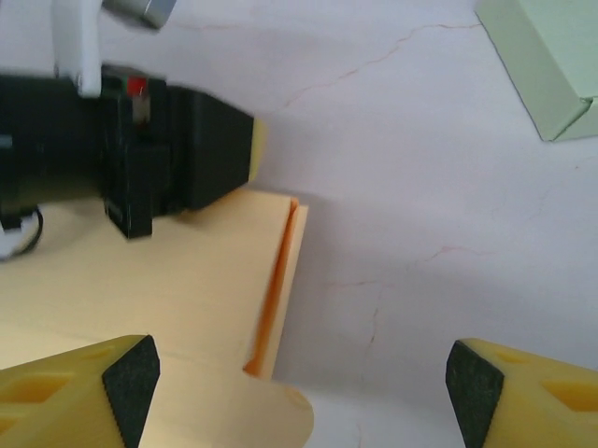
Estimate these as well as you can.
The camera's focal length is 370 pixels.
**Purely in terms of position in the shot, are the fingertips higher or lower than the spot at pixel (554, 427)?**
higher

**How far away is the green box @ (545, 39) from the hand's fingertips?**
29 cm

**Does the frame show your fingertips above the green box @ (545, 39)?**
no

